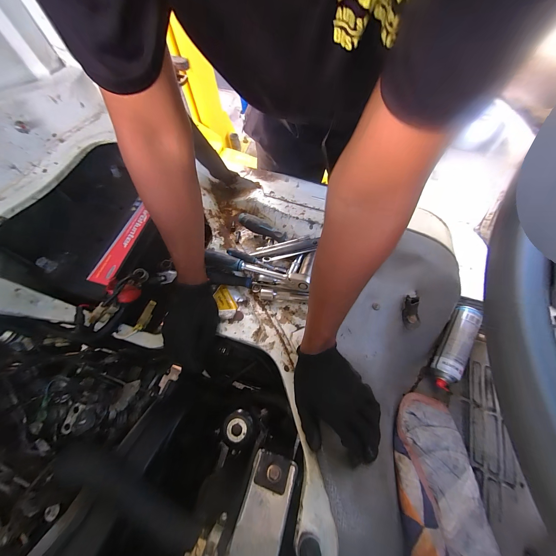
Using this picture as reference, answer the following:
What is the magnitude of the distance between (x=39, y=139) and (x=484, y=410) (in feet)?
3.67

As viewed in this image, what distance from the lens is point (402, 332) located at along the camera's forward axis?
536 millimetres

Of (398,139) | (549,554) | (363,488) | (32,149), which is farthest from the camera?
(549,554)

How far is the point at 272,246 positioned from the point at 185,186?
220mm

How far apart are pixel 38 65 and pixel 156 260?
0.40m

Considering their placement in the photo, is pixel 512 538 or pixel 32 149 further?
pixel 512 538

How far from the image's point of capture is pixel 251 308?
492 millimetres

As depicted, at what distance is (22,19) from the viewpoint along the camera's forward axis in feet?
1.35

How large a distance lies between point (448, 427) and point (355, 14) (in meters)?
0.76

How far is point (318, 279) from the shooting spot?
0.33 m

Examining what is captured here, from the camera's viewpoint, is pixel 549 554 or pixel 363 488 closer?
pixel 363 488

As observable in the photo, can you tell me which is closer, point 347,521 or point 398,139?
point 398,139

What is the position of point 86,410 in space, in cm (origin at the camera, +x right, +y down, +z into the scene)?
(-30.3, 21.0, 39.3)

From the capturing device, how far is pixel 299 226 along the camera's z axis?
546 mm

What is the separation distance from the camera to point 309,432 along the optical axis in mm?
384

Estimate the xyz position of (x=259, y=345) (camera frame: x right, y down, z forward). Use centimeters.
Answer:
(-3.4, 12.5, 45.8)

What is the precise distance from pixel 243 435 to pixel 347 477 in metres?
0.17

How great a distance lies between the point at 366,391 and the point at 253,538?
23.9cm

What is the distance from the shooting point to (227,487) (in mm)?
374

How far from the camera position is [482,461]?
576 mm

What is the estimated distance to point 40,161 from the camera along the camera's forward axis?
0.46m

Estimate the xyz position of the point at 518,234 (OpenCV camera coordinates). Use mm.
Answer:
(99, -18, 102)

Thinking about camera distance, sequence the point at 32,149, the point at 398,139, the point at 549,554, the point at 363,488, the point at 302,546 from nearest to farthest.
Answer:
1. the point at 398,139
2. the point at 302,546
3. the point at 363,488
4. the point at 32,149
5. the point at 549,554
